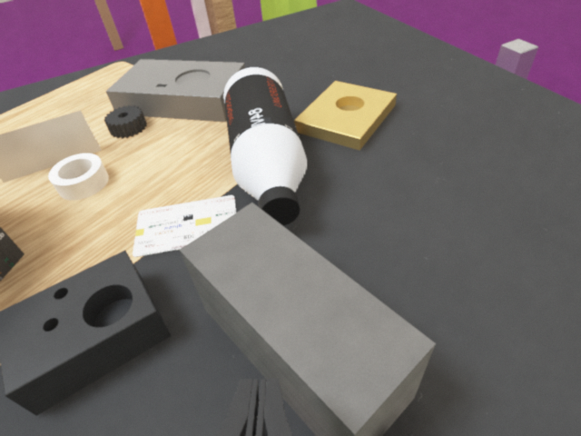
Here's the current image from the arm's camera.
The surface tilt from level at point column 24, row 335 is 0 deg.
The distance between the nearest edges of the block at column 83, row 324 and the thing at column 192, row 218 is 2.0 centimetres.
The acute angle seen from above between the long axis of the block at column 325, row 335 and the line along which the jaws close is 50 deg.
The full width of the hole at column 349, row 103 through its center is 3.1 centimetres.
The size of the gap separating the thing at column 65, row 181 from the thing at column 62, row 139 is 2.5 centimetres.
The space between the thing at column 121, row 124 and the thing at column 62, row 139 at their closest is 1.7 centimetres.
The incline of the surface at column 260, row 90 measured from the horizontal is 11 deg.
